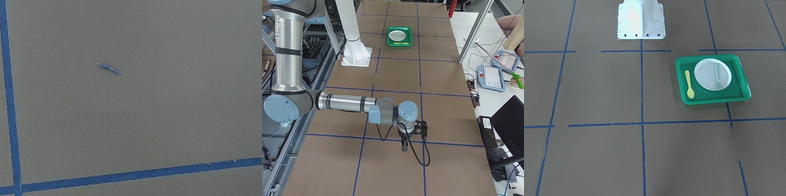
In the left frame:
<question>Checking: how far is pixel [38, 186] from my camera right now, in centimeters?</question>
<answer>46.3 cm.</answer>
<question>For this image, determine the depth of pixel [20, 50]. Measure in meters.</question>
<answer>0.478 m.</answer>
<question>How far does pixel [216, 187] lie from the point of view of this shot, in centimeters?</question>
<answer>46.0 cm.</answer>
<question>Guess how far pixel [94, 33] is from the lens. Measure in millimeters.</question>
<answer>478 mm.</answer>
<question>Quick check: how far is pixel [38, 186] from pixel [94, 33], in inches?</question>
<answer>8.0 in.</answer>
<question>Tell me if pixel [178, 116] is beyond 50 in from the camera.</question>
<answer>No.</answer>
